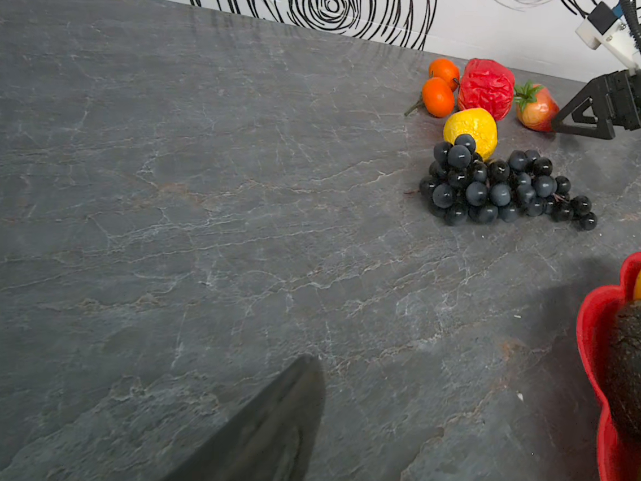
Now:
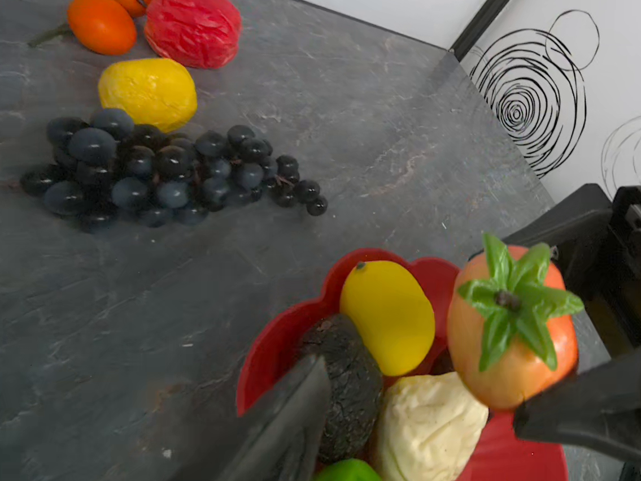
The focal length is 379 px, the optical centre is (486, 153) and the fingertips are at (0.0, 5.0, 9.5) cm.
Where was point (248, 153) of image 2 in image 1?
[540, 169]
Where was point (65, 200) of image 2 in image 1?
[444, 196]
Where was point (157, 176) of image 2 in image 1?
[488, 183]
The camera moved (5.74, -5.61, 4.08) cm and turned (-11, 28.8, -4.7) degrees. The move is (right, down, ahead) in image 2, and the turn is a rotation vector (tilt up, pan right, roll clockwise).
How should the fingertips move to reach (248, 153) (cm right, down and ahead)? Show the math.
Same point in image 1: (540, 169)
Lens distortion: small
Without the rotation = (540, 169) rotated by (11, -28.8, 4.7) degrees = (344, 89)
Shift in x = 344 - 248 = 96 px
Pixels from centre = 344 - 486 = -142 px
Depth = (focal length * move right - pixels from centre * move ahead) / shift = (379 * 5.74 - (-142) * 4.08) / 96 = (2175.46 - (-579.36)) / 96 = 2754.82 / 96 = 28.7 cm
Right of the camera = (x - centre x) * depth / focal length = (248 - 486) * 28.7 / 379 = -18.0 cm
Down from the camera = (y - centre y) * depth / focal length = (153 - 153) * 28.7 / 379 = 0.0 cm
From the fingertips = (right, down, depth) - fingertips = (-18.0, 0.0, 28.7) - (0.0, 5.0, 9.5) = (-18.0, -5.0, 19.2) cm
Would the fingertips close on that exact spot? no
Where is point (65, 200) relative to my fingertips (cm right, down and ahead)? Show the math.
Same point in image 1: (444, 196)
Lens distortion: small
Without the rotation = (444, 196) rotated by (11, -28.8, 4.7) degrees = (218, 109)
Shift in x = 218 - 65 = 153 px
Pixels from centre = 218 - 486 = -268 px
Depth = (focal length * move right - pixels from centre * move ahead) / shift = (379 * 5.74 - (-268) * 4.08) / 153 = (2175.46 - (-1093.44)) / 153 = 3268.9 / 153 = 21.4 cm
Right of the camera ≈ -23.9 cm
Down from the camera ≈ 2.4 cm
From the fingertips = (right, down, depth) - fingertips = (-23.9, 2.4, 21.4) - (0.0, 5.0, 9.5) = (-23.9, -2.6, 11.9) cm
Would the fingertips close on that exact spot? no
